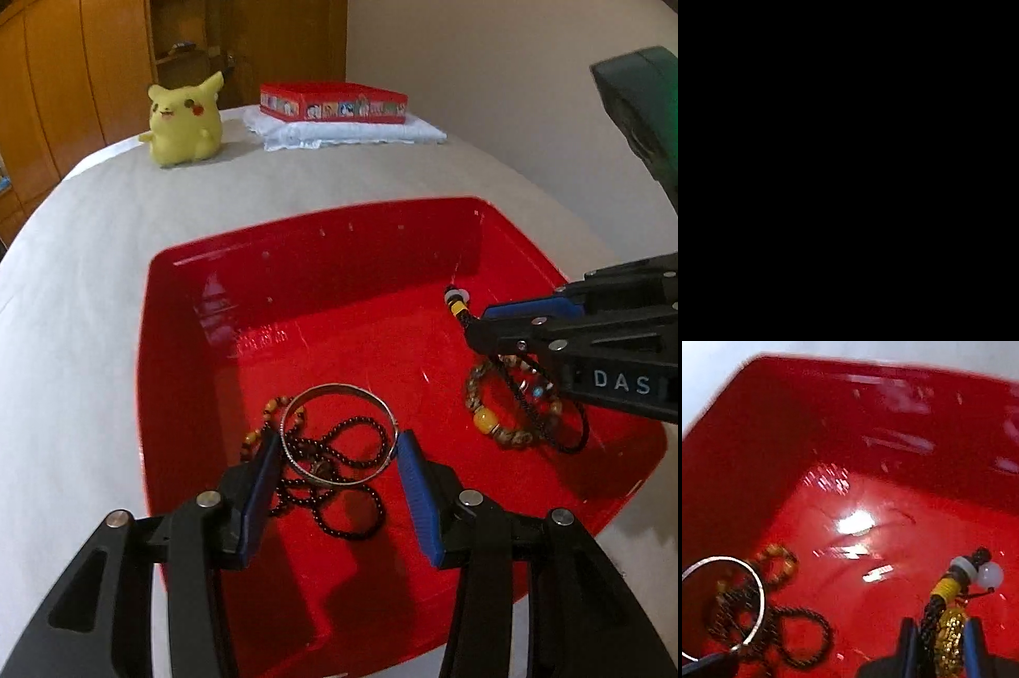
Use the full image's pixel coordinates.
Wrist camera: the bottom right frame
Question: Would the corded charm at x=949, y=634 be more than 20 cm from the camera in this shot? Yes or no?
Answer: No

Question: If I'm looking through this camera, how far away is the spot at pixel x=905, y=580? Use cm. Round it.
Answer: Roughly 19 cm.

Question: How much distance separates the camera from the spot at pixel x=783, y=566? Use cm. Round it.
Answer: I'd say 21 cm.

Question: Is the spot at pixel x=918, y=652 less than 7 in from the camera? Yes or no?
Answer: Yes

